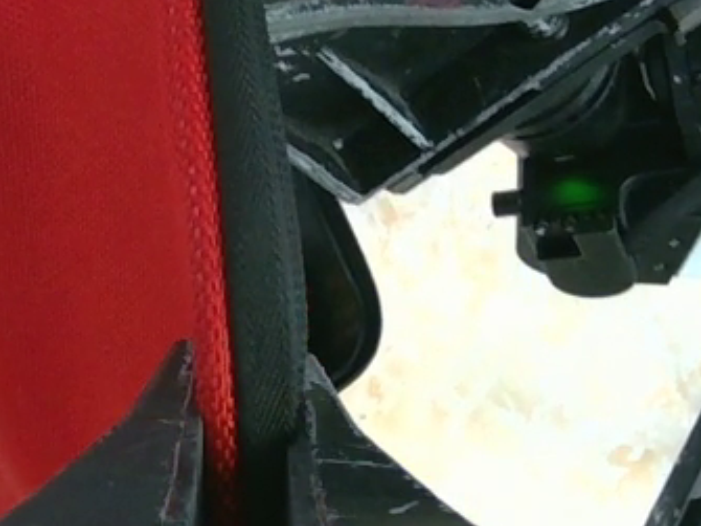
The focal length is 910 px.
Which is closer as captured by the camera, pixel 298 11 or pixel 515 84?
pixel 298 11

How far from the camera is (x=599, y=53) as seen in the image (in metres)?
0.23

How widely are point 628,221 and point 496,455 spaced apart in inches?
10.34

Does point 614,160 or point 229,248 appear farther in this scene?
point 614,160

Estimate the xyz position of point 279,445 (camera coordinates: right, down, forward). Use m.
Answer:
(-0.009, 0.023, 0.112)

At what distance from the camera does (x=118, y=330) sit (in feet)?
0.47

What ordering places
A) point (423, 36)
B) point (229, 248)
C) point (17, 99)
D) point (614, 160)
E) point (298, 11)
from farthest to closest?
point (614, 160) → point (423, 36) → point (298, 11) → point (17, 99) → point (229, 248)

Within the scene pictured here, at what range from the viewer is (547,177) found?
0.34 meters

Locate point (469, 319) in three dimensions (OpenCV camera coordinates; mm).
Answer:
(73, 36, 585)

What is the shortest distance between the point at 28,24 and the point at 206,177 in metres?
0.06

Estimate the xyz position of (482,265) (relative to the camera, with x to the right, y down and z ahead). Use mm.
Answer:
(84, 1, 604)

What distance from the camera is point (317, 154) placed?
0.23 meters

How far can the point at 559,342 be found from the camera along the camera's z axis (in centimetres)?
63.0

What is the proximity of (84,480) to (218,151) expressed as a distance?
0.153 ft

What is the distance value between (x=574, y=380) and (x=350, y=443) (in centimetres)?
55.1

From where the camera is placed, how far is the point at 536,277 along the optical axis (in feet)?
2.08

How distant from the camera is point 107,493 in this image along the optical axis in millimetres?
85

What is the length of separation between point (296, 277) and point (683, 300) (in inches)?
26.66

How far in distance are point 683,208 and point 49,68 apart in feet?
0.82

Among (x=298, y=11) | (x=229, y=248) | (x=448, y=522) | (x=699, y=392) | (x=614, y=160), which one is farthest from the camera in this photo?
(x=699, y=392)

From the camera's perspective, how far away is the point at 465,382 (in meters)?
0.56

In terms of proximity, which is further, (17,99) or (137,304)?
(17,99)

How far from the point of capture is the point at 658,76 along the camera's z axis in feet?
0.98
